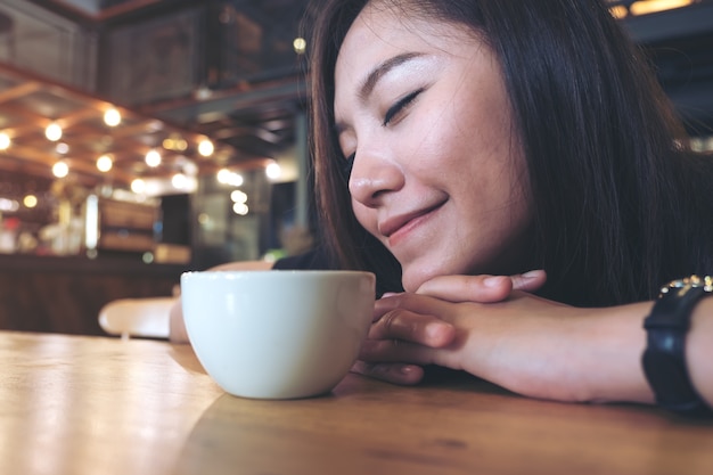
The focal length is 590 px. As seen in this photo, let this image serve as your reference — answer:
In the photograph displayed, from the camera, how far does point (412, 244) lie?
3.08ft

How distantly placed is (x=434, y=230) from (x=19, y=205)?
522 cm

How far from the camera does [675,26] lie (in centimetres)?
359

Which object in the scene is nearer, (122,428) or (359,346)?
(122,428)

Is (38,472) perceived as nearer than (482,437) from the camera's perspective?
Yes

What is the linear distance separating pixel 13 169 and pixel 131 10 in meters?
2.11

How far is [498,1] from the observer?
0.92 meters

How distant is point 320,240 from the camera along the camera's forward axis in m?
1.40

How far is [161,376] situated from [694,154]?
1.05 m

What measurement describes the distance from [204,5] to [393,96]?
582 cm

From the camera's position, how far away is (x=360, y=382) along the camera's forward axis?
0.56 meters

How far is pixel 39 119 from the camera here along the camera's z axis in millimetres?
4863

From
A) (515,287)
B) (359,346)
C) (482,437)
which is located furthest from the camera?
(515,287)

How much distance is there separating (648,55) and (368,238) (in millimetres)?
715

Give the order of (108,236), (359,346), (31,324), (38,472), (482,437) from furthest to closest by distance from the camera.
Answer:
(108,236)
(31,324)
(359,346)
(482,437)
(38,472)

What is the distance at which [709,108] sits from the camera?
3.83 m

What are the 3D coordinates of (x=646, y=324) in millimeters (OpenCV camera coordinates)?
(223, 67, 454)

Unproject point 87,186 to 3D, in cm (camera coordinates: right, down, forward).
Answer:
(-288, -55, 629)

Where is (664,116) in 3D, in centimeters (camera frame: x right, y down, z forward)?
(56, -22, 107)

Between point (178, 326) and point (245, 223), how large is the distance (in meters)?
4.97

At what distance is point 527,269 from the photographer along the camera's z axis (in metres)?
1.08

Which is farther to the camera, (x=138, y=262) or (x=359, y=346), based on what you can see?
(x=138, y=262)

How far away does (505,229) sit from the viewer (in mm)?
926
